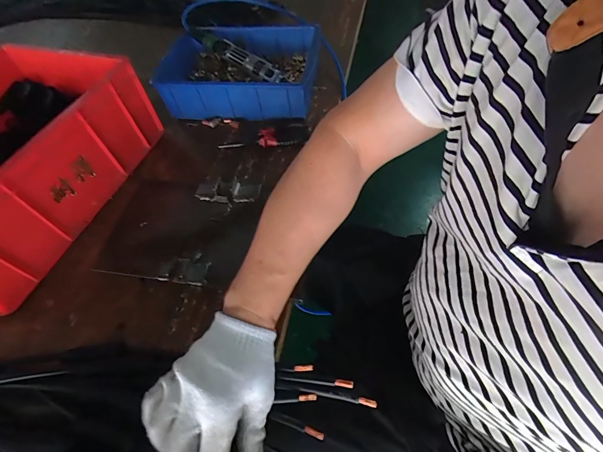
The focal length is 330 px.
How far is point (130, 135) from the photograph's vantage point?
1.825 ft

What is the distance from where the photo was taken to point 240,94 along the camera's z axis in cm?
57.2

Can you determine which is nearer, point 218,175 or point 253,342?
point 253,342

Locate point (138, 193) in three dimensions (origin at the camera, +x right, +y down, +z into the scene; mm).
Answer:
(-261, -51, 532)

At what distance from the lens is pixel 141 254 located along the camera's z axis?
461 mm

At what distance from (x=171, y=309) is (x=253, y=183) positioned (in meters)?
0.226

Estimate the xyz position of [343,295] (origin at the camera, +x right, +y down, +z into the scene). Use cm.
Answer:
(7.8, 12.9, 61.5)

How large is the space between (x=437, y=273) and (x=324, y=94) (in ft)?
1.526

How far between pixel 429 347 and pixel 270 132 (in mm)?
418

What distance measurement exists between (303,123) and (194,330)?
0.398m

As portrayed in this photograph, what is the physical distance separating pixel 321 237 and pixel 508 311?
198 mm

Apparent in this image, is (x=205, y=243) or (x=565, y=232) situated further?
(x=205, y=243)

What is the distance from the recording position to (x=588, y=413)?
0.206 m

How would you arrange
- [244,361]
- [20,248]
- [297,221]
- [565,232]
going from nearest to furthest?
1. [565,232]
2. [244,361]
3. [297,221]
4. [20,248]

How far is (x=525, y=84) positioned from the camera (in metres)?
0.219

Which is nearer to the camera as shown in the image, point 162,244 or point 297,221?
point 297,221

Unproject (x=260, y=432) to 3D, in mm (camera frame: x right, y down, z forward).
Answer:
(-40, 202, 326)

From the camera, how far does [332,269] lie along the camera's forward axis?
620mm

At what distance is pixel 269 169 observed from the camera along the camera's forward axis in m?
0.570

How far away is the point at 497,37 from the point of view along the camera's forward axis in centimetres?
24.1

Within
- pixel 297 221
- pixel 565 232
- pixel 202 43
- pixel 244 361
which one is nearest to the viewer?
pixel 565 232

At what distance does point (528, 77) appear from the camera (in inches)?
8.56

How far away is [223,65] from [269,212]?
0.465 metres
